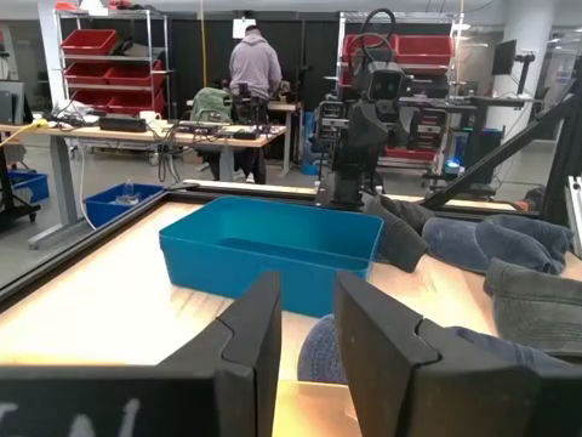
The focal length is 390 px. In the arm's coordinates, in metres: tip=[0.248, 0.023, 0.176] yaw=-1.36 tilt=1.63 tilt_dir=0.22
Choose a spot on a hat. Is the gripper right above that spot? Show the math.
Hat: at (576, 319)
Where the gripper would land: below the image
Offset right in the image: about 0.283 m
Offset up in the image: about 0.227 m
Image right, in the arm's axes = (cos(yaw), sin(yaw)) = (cos(-1.36), sin(-1.36)) = (0.209, -0.978)
Image up, in the arm's axes = (-sin(yaw), cos(yaw)) = (0.978, 0.209)
Move = offset right * image right + offset up * image up = 0.283 * (0.209, -0.978) + 0.227 * (0.978, 0.209) = (0.281, -0.229) m
Goal = tip + move = (0.248, 0.023) + (0.281, -0.229) = (0.529, -0.206) m
Length of the move = sqrt(0.281^2 + (-0.229)^2) = 0.362 m
Lined up (within 0.02 m)? 0.362 >= 0.02, so no
